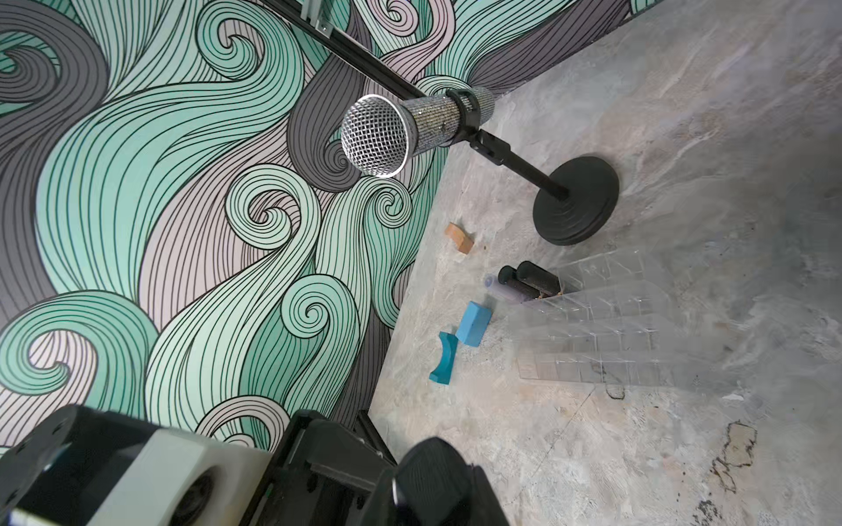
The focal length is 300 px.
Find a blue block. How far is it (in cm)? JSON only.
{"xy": [478, 314], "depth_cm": 42.4}
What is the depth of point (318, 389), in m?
0.64
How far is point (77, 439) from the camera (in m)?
0.09
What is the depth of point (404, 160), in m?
0.21
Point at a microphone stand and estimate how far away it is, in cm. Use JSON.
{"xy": [577, 196], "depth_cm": 34.7}
